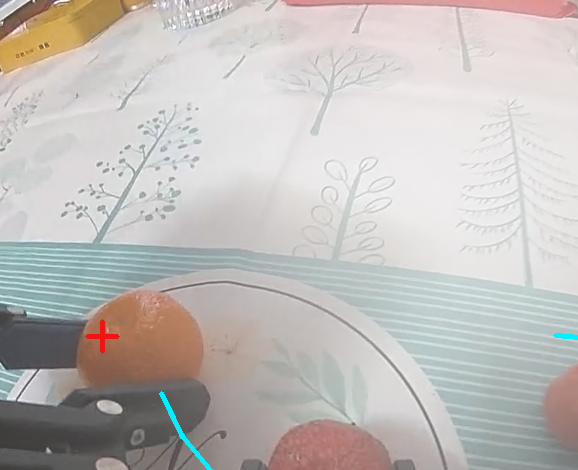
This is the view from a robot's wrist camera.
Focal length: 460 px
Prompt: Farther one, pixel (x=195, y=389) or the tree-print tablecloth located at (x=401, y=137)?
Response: tree-print tablecloth located at (x=401, y=137)

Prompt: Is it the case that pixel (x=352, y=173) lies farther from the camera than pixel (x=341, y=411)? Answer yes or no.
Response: yes

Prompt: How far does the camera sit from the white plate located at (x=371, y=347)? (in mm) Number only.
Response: 159

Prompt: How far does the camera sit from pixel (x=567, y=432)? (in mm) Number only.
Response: 111

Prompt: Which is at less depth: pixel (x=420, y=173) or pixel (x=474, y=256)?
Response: pixel (x=474, y=256)

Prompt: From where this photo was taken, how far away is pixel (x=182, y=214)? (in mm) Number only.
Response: 228

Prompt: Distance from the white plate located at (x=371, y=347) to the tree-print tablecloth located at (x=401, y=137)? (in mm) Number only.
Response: 129

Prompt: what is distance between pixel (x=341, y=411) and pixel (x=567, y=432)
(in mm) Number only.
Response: 76

